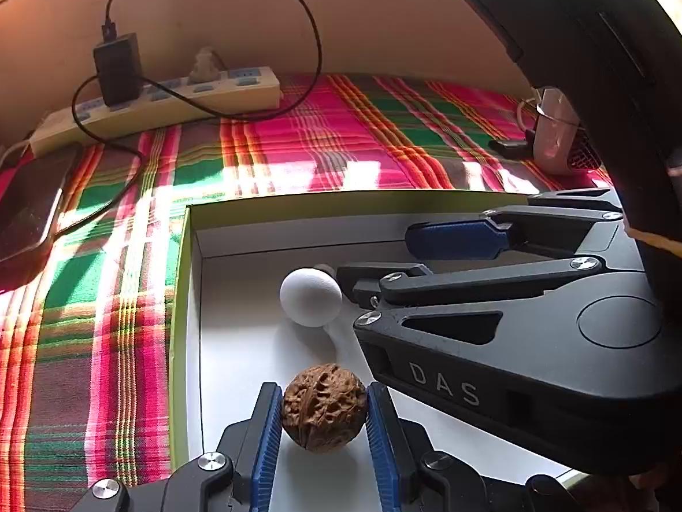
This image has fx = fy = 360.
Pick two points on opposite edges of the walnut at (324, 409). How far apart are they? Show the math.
Actual size: about 2.9 cm
Endpoints: (324, 364), (324, 451)
Size in the image = 451 - 364 = 87 px
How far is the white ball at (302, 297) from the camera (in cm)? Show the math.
Actual size: about 2.5 cm
Endpoints: (280, 297), (341, 297)
Size in the image = 341 - 280 = 61 px
Distance = focal length * actual size / size in the image = 360 * 2.5 / 61 = 14.8 cm
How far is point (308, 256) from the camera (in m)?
0.180
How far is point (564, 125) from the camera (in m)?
0.231
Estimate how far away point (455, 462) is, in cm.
7.5
